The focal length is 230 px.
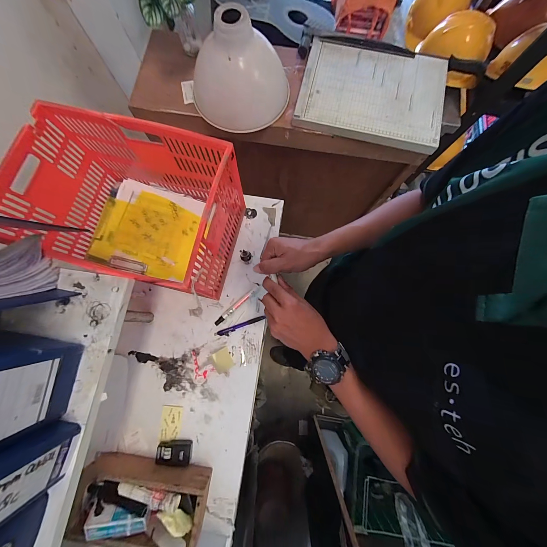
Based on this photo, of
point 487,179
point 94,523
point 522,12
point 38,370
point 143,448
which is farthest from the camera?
point 522,12

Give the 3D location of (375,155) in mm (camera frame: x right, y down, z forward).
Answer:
(308, -356, 697)

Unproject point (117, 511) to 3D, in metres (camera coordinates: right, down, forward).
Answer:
(-0.297, 0.454, 0.439)

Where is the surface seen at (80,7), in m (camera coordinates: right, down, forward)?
(-0.634, -0.875, 0.758)

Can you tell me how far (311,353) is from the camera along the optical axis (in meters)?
0.365

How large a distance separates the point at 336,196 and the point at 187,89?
2.122ft

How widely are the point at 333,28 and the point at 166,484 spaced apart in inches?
60.19

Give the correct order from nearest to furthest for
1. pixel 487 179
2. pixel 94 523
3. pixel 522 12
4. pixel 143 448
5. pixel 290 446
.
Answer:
pixel 487 179
pixel 94 523
pixel 143 448
pixel 522 12
pixel 290 446

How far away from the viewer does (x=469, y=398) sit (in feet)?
0.656

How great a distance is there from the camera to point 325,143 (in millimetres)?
692

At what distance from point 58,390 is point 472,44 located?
144.1cm

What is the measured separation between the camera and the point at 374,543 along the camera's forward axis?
0.582 m

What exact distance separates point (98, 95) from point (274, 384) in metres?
1.629

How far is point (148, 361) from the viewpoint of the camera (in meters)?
0.573

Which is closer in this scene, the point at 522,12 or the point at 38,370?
the point at 38,370

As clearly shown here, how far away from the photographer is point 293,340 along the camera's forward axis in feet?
1.220

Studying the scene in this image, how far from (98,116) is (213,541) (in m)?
0.890

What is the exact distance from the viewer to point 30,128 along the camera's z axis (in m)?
0.427

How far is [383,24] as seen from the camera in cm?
88.4

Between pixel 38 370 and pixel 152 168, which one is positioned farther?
pixel 152 168

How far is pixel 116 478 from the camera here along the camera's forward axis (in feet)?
1.501

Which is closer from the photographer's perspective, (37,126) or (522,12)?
(37,126)

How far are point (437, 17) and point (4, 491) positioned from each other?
1.590 m
